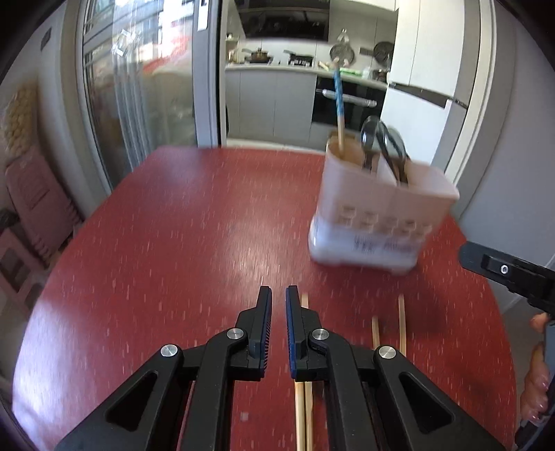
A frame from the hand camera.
(1) Checking: how far is point column 319, row 358 from my camera right now in millimeters? Tell me briefly.
Solution: The camera is 70mm from point column 319, row 358.
(2) Checking: how far is point column 291, row 137 from my camera right now in millimeters? Tell me briefly.
Solution: The camera is 1849mm from point column 291, row 137.
(3) Checking: how far is the grey kitchen counter at column 271, row 68 from my camera right now in millimeters? Tell me briefly.
Solution: The camera is 1404mm from the grey kitchen counter at column 271, row 68.
(4) Checking: how far is the red speckled table at column 156, row 243 from my camera right now in millimeters? Tell me briefly.
Solution: The camera is 269mm from the red speckled table at column 156, row 243.
(5) Checking: how far is point column 403, row 204 from my camera right now in millimeters? Tell me briefly.
Solution: The camera is 182mm from point column 403, row 204.
(6) Checking: how far is point column 418, row 175 from my camera right now in millimeters? Tell me briefly.
Solution: The camera is 223mm from point column 418, row 175.
